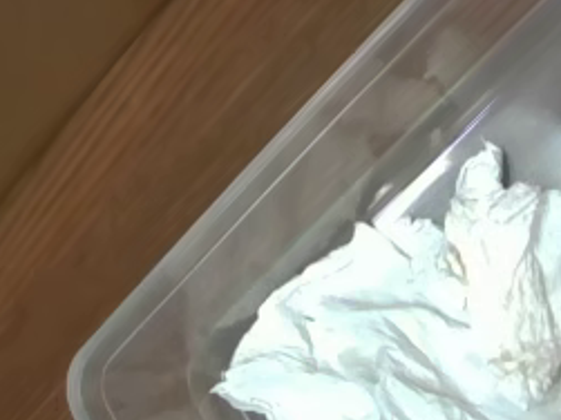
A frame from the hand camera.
Q1. Distance from camera to the spot at <36, 5>: does it exceed 0.9 m?
A1. no

Q2. Depth of the spot at <293, 48> from the viewer? Tell me briefly.
A2. 0.399 m from the camera.

Q3. Find the distance between the spot at <224, 293> and the camera. Tell me briefly.
A3. Maybe 0.348 m.

Q4. Along the viewing direction, how far away is the spot at <220, 226>? Tell me briefly.
A4. The spot at <220, 226> sits about 0.285 m away.

